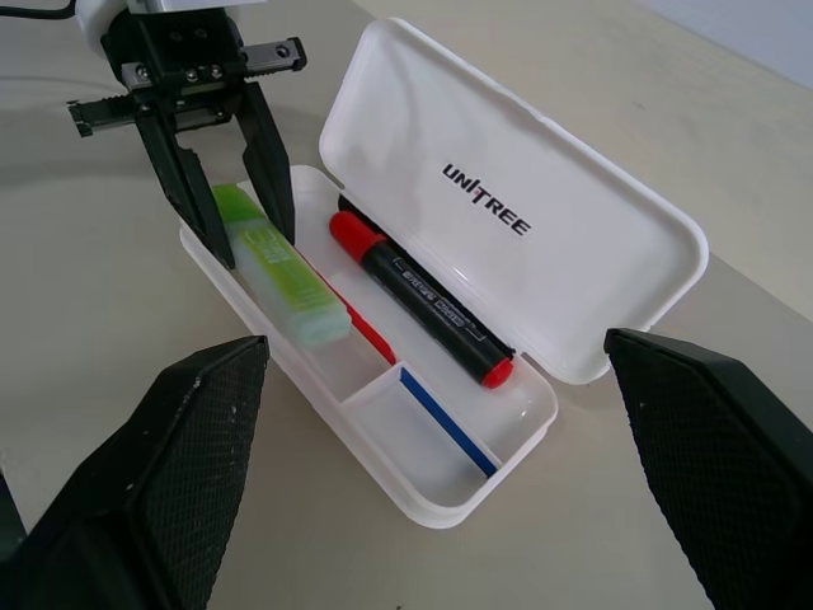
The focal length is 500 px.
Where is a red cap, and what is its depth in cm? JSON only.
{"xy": [357, 238], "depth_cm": 27.9}
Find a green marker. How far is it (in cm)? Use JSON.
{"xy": [300, 304], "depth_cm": 21.2}
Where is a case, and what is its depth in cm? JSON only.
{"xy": [560, 250], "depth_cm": 24.8}
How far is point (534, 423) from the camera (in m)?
0.237
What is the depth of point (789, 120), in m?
0.560
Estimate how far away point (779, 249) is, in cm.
39.5
